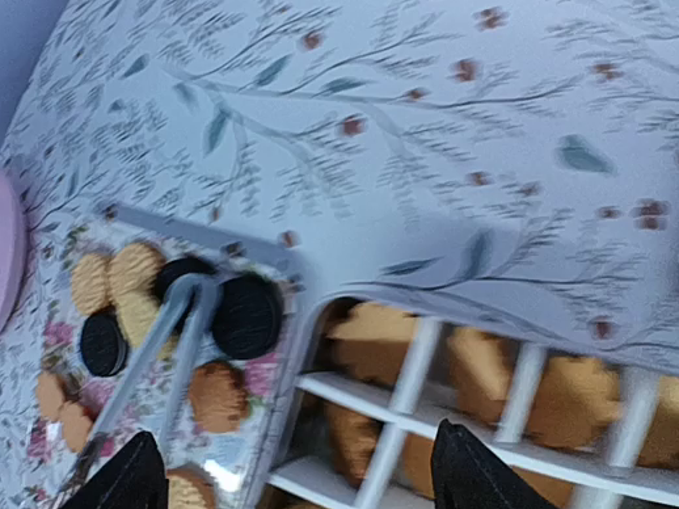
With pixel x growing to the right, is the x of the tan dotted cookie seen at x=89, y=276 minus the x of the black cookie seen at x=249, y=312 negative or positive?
negative
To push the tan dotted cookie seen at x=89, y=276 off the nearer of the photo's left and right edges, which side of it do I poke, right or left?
right
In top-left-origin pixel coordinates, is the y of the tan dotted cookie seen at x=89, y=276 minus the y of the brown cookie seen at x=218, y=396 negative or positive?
negative
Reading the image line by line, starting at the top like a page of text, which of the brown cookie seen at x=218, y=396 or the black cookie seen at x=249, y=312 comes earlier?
the black cookie
